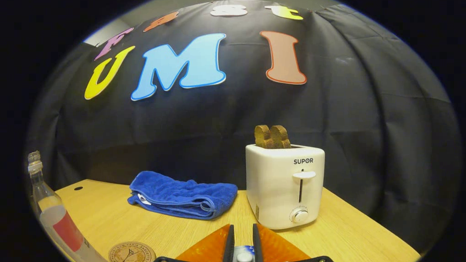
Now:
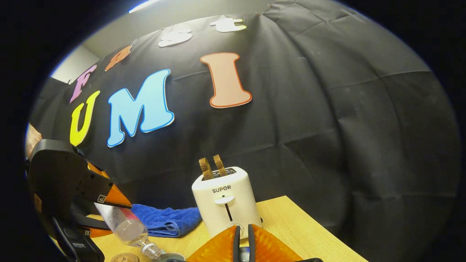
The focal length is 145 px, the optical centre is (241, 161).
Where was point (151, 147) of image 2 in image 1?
[187, 106]
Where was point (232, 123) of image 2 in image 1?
[283, 100]
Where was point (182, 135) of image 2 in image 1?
[228, 100]
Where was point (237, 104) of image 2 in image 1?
[292, 83]
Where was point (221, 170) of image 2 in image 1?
[285, 142]
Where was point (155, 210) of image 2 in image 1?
[173, 180]
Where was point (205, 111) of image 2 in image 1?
[259, 81]
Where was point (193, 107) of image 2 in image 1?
[246, 74]
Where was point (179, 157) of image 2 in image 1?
[220, 123]
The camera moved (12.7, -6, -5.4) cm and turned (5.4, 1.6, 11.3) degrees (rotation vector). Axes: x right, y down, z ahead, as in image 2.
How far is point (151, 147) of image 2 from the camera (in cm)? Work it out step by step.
Match in image 1: (187, 106)
Lens distortion: too large to triangulate
Estimated depth ~ 46.9 cm
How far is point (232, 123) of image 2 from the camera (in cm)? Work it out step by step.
Match in image 1: (283, 100)
Lens distortion: too large to triangulate
Estimated depth ~ 52.1 cm
